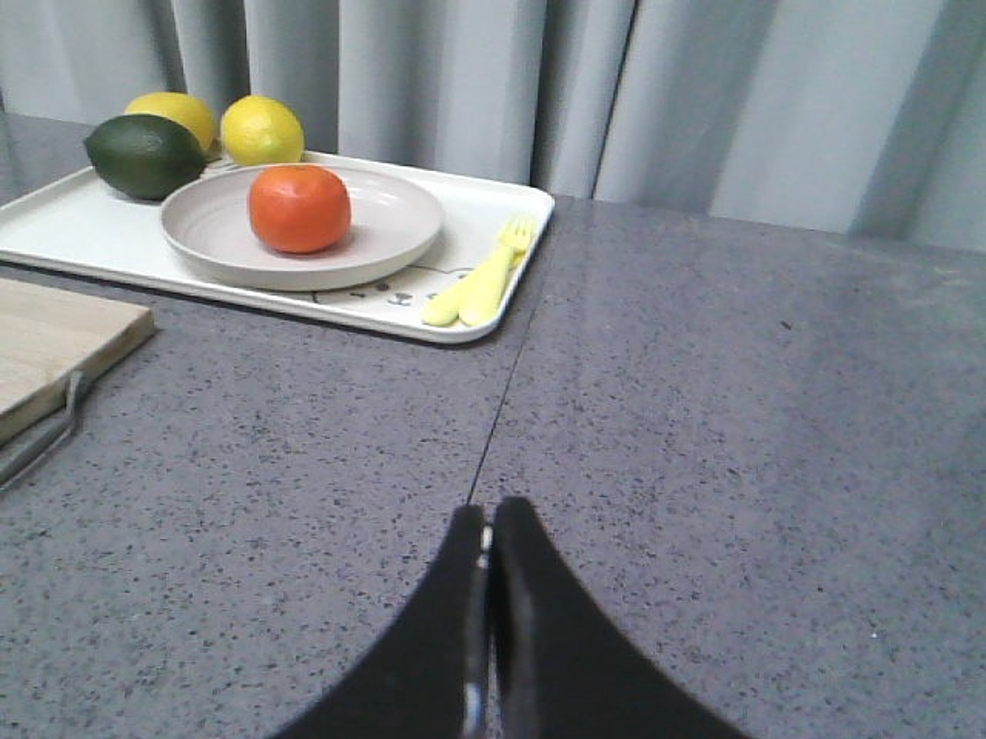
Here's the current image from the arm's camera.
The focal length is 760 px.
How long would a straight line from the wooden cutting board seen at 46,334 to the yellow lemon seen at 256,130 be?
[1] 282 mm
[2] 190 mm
[1]

